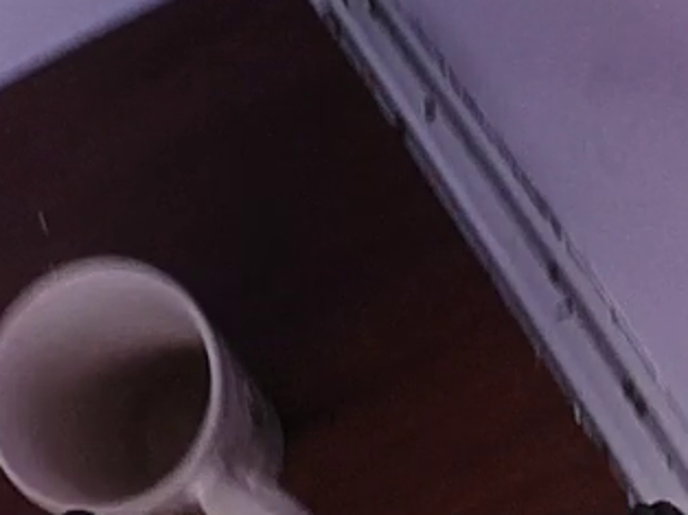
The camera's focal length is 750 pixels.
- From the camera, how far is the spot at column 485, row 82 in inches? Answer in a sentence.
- The camera sees the spot at column 485, row 82 at a depth of 16.0 inches.
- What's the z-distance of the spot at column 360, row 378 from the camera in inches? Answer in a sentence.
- In camera coordinates, the spot at column 360, row 378 has a depth of 15.4 inches.
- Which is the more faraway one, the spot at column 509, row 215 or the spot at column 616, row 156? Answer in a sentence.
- Of the two, the spot at column 509, row 215 and the spot at column 616, row 156, the farther is the spot at column 509, row 215.
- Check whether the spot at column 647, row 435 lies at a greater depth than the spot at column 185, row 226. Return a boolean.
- false
